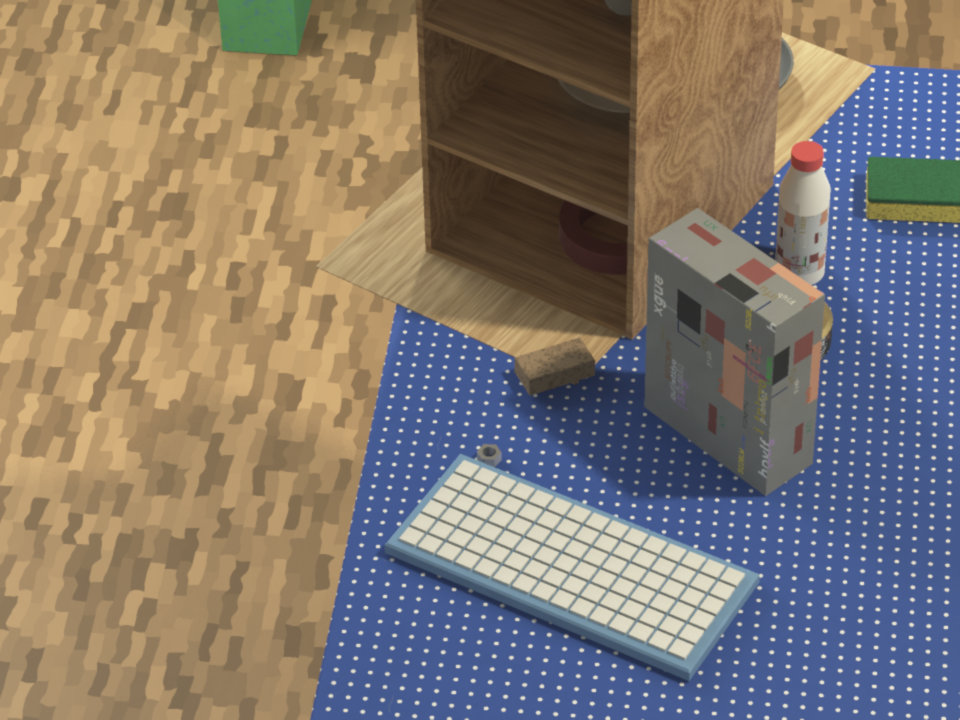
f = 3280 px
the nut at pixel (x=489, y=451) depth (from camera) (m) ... 2.96
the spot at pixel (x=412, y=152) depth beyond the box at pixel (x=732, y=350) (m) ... 1.90
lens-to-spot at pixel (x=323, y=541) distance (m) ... 4.18
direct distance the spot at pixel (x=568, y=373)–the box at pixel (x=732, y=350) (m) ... 0.22
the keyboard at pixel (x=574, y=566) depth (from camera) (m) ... 2.84
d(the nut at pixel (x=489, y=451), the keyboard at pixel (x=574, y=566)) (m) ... 0.17
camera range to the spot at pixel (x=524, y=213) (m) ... 3.19
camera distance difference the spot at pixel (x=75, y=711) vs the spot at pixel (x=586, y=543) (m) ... 1.12
